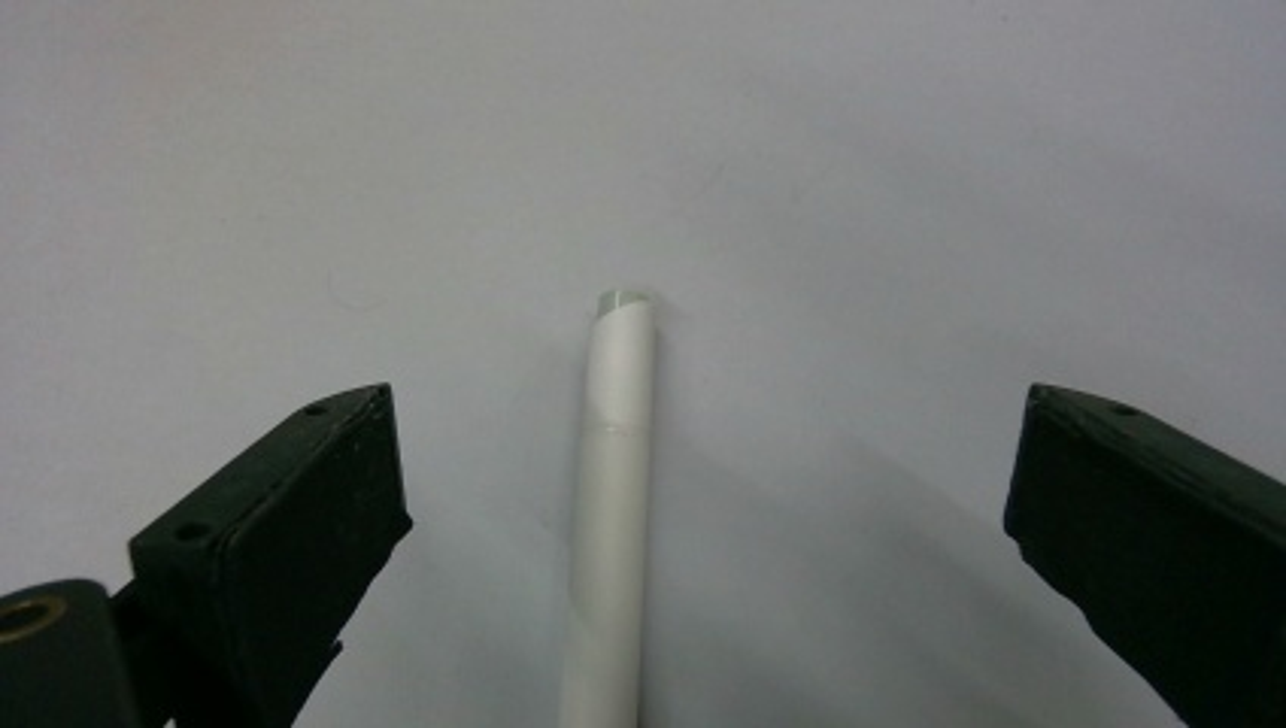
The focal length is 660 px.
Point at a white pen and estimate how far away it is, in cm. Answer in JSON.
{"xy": [614, 502], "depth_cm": 11.5}
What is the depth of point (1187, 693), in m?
0.066
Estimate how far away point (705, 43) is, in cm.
16.4
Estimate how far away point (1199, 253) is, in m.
0.134
